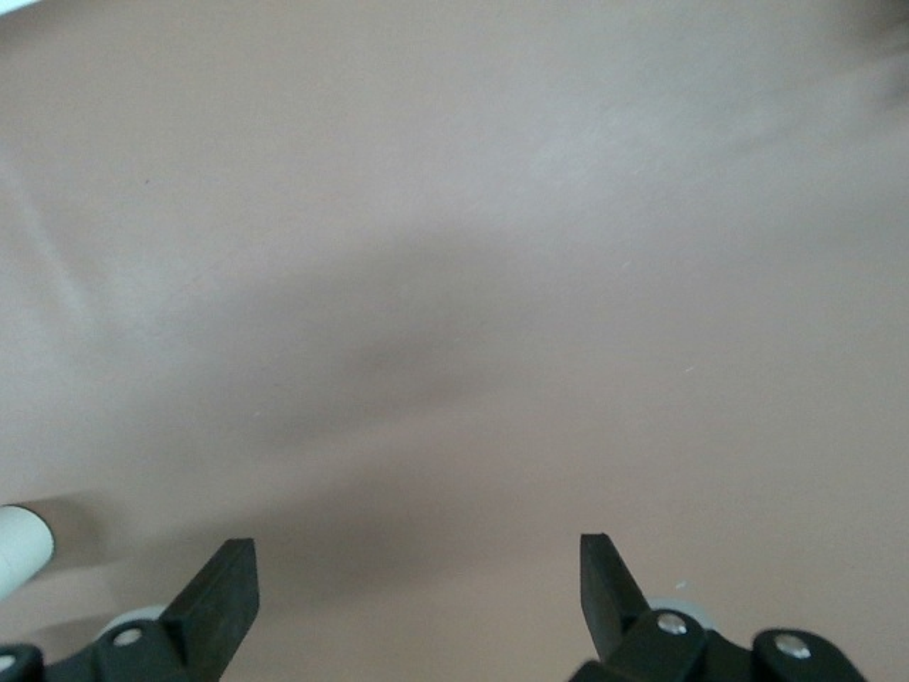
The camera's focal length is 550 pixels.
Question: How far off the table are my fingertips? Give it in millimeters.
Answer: 335 millimetres

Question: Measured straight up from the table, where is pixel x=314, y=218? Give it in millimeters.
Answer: 0 millimetres

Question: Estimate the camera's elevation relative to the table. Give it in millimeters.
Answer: 479 millimetres

